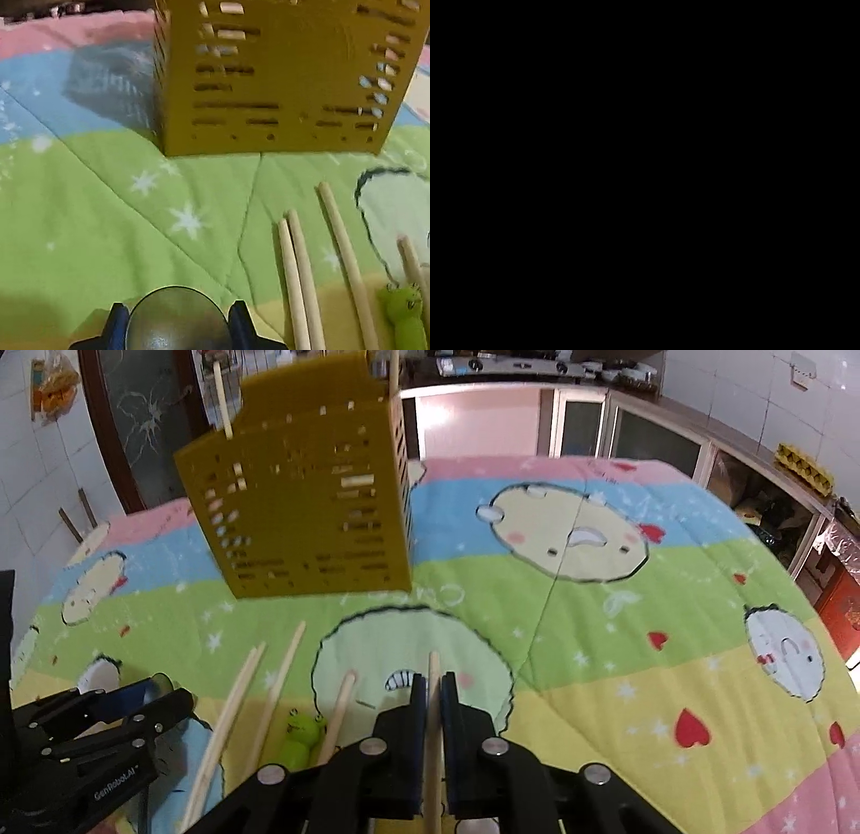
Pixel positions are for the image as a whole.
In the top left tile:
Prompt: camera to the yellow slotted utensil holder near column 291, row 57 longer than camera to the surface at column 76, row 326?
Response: Yes

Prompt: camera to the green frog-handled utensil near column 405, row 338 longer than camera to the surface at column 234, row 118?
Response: No

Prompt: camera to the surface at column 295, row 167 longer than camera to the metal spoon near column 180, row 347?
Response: Yes

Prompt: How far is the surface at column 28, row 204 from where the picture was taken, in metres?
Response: 0.155 metres

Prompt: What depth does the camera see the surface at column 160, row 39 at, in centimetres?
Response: 17.8 centimetres

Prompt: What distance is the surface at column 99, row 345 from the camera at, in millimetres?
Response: 83 millimetres

